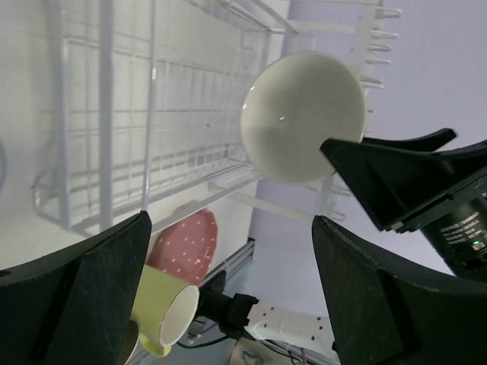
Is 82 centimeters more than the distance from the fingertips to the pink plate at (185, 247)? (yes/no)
yes
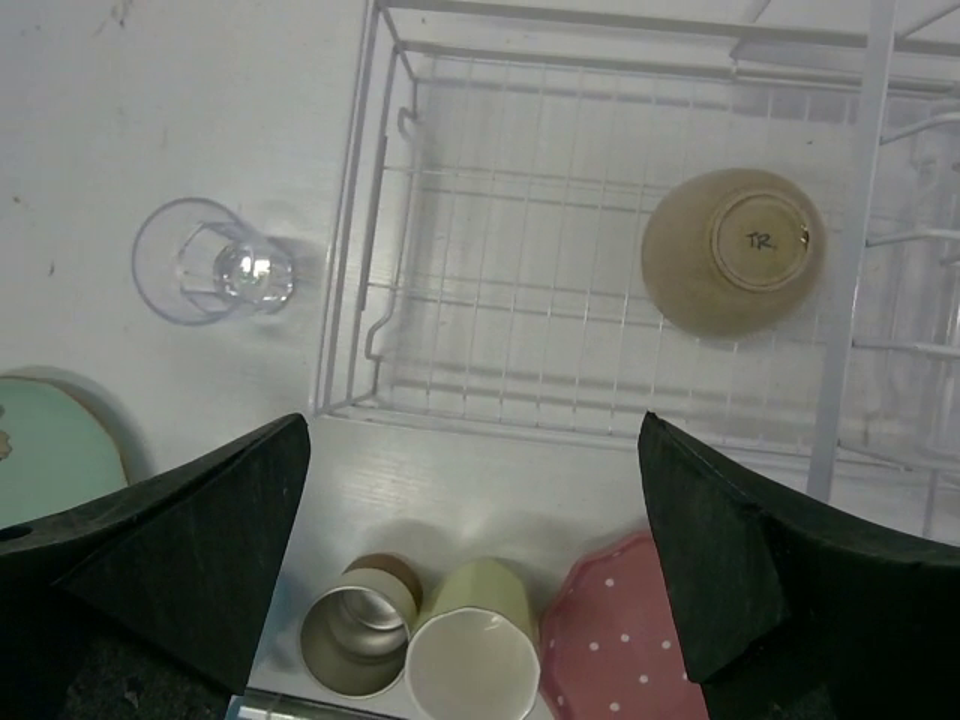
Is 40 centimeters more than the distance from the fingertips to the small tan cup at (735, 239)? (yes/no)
yes
